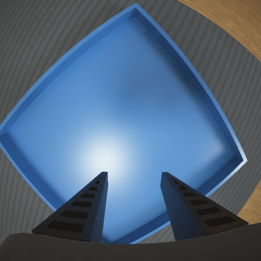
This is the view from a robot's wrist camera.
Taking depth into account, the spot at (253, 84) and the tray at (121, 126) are 23.2 centimetres apart.
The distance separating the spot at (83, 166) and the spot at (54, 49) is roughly 17.6 centimetres.
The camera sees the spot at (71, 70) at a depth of 20.4 centimetres.
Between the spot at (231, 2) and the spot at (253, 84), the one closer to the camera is the spot at (253, 84).
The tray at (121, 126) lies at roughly 21.8 centimetres from the camera.
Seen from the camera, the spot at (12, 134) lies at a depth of 21.4 centimetres.
